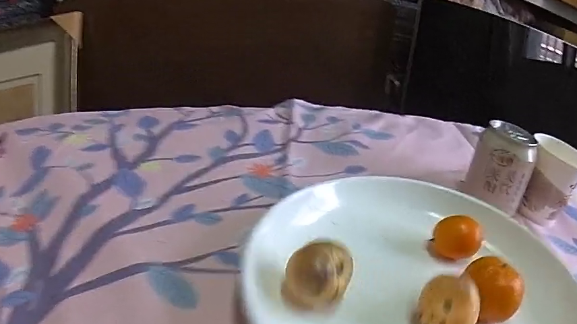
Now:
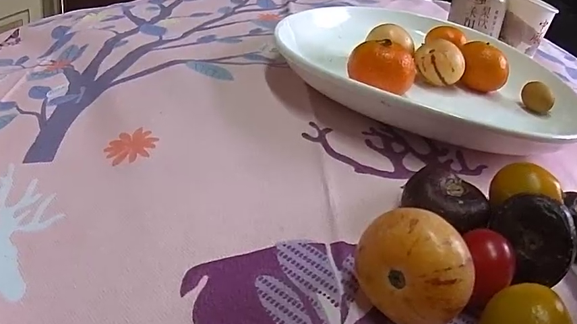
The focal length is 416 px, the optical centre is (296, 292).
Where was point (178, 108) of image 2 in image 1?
out of view
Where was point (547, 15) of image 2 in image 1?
out of view
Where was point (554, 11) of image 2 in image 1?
out of view
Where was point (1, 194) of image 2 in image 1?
out of view
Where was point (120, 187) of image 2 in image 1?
out of view
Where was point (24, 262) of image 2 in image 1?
out of view
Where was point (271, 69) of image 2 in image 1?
hidden
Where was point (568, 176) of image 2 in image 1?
out of view
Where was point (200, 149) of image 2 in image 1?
out of view
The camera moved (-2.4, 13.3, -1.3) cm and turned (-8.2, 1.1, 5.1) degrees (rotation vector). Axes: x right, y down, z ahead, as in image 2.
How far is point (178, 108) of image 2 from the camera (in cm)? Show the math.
Same point in image 1: out of view, so can't triangulate
Depth by eye ~ 23.7 cm
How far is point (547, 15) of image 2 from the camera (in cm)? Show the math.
Same point in image 1: out of view, so can't triangulate
Depth by eye ~ 33.8 cm
